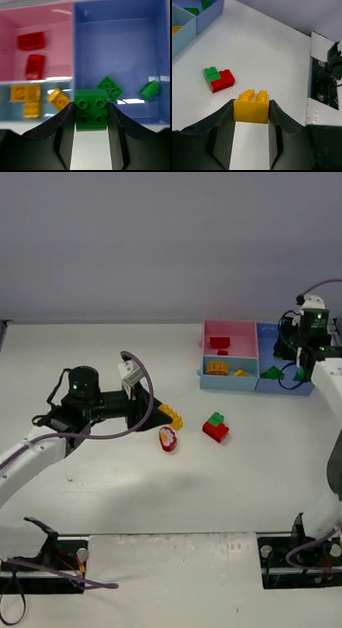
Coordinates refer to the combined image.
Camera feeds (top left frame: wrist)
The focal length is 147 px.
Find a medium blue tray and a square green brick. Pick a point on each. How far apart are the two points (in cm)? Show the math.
Medium blue tray: pixel (122, 41), depth ~ 31.8 cm
Square green brick: pixel (91, 114), depth ~ 14.0 cm
Gap across the image ~ 14.1 cm
Depth gap = 31.8 - 14.0 = 17.8 cm
Straight-line distance = sqrt(gap across the image**2 + depth gap**2) = sqrt(14.1**2 + 17.8**2) = 22.7 cm
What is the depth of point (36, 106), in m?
0.31
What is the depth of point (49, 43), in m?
0.34
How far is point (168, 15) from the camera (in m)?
0.24
